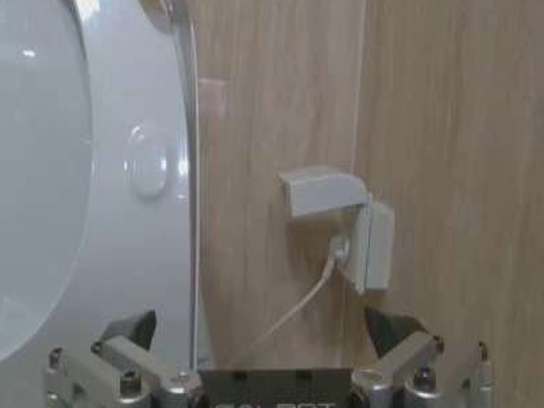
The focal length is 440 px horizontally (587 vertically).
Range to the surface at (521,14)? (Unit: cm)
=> 39.5
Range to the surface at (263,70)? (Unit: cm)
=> 62.9
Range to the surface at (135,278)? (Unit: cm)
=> 29.3
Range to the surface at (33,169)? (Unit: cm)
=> 37.5
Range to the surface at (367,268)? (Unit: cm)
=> 59.8
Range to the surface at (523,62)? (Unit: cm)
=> 39.2
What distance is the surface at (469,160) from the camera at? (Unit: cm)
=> 45.8
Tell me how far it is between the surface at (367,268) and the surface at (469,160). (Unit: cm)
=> 18.7
